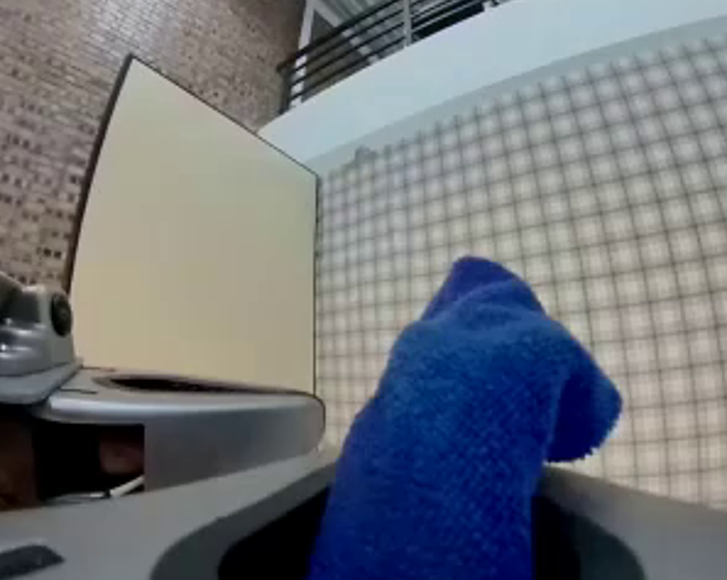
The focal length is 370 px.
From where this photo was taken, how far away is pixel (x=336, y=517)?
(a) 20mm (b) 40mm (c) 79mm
c

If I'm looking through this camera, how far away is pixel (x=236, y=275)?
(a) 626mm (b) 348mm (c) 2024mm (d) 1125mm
d

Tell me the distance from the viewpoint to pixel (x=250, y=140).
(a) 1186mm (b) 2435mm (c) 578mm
a

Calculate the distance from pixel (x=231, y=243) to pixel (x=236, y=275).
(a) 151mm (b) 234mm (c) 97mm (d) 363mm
c

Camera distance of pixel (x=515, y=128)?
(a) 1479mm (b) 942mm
b

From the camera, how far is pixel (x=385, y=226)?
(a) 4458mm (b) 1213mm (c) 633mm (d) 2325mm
b

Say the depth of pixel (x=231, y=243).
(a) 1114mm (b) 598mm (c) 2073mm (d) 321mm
a

